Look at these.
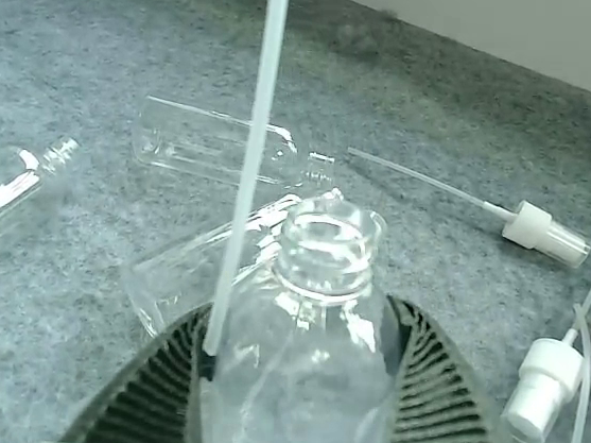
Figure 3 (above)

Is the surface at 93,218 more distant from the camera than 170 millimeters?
Yes.
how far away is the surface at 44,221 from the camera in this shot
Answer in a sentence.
The depth is 255 millimeters.
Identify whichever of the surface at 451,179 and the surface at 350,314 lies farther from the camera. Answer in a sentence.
The surface at 451,179 is the farther one.
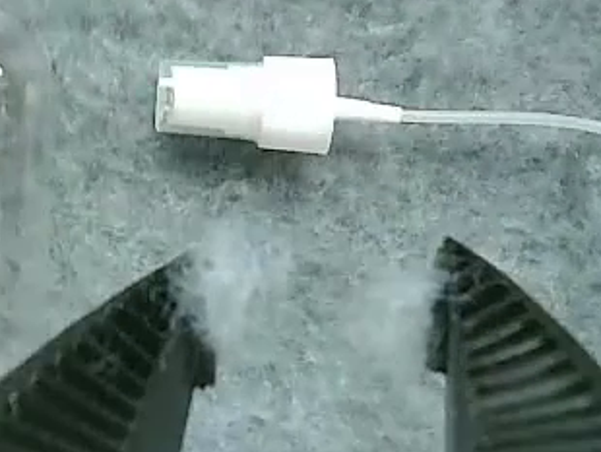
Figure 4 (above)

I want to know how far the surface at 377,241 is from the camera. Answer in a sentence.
I'd say 225 millimeters.
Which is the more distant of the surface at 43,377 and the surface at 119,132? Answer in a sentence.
The surface at 119,132 is the more distant one.
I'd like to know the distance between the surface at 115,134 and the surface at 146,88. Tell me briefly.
Looks like 14 millimeters.
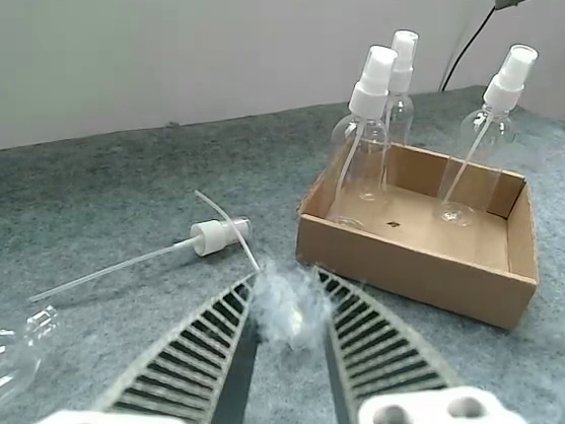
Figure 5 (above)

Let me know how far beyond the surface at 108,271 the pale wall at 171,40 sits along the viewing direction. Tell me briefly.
About 161 millimeters.
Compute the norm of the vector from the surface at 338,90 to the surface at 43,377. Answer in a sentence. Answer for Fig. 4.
It's about 132 millimeters.
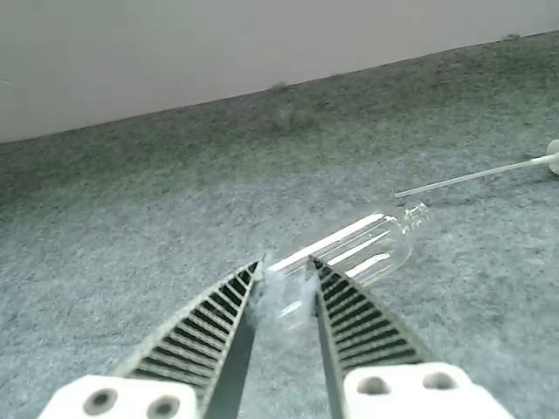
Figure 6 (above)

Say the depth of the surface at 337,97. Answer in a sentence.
It's about 410 millimeters away.
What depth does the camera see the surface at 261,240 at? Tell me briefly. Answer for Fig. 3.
Estimated at 256 millimeters.
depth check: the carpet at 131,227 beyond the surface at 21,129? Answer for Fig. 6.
No.
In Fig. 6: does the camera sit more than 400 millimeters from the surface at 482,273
No.
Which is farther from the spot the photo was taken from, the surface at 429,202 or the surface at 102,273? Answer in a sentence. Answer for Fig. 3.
That's the surface at 429,202.
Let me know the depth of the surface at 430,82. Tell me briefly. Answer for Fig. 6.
Roughly 389 millimeters.
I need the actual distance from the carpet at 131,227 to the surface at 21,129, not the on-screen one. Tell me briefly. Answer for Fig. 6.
Around 283 millimeters, point to point.
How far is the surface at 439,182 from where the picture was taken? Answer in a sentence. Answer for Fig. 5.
That's 414 millimeters.
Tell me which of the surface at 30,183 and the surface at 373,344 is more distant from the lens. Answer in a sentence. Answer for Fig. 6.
My answer is the surface at 30,183.
